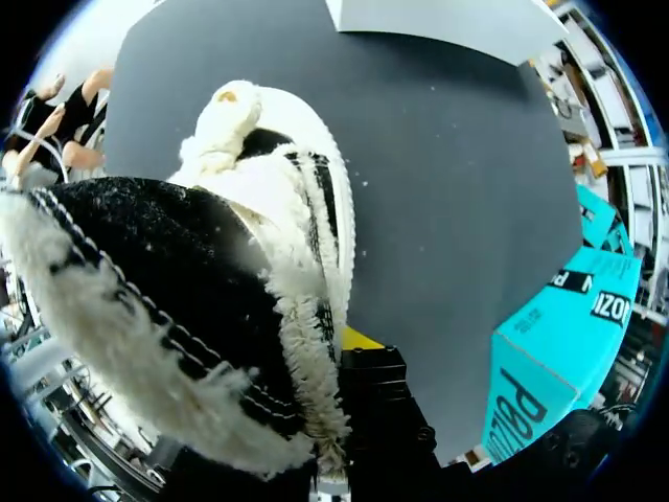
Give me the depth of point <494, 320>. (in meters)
about 0.208 meters
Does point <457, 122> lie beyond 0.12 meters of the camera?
yes
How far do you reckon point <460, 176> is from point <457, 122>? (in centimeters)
about 5.9 centimeters
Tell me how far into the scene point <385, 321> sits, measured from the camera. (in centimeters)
about 19.9 centimeters
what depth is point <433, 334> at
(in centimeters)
about 20.5 centimeters
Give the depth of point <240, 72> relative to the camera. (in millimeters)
about 157 millimeters
